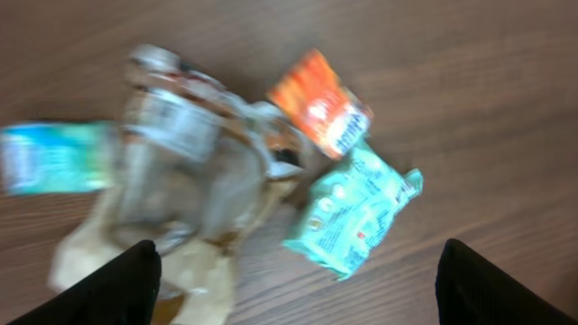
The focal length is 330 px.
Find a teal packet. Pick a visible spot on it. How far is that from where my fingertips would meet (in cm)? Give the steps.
Where the fingertips would meet: at (276, 261), depth ≈ 9.5 cm
Teal packet: at (362, 194), depth ≈ 26.8 cm
Ahead = object depth - fingertip depth = 26.8 - 9.5 = 17.3 cm
Right of the fingertips ≈ 6.8 cm
Down from the fingertips ≈ 0.6 cm
Straight-line distance = √(ahead² + right² + down²) = √(17.3² + 6.8² + 0.6²) = 18.6 cm
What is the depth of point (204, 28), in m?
0.25
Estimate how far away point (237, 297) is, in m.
0.31
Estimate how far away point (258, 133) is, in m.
0.25
